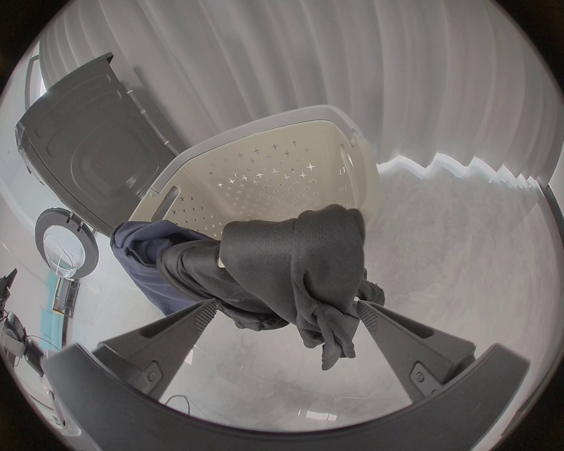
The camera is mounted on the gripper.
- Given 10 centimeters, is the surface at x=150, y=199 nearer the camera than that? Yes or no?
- no
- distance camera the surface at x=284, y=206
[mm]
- I'd say 431 millimeters.
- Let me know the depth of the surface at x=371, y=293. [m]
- 0.117 meters from the camera.
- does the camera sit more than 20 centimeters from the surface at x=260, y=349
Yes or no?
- yes
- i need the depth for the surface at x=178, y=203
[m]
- Around 0.317 meters.
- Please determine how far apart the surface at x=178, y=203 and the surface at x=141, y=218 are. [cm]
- Straight line: 9.7 centimeters.
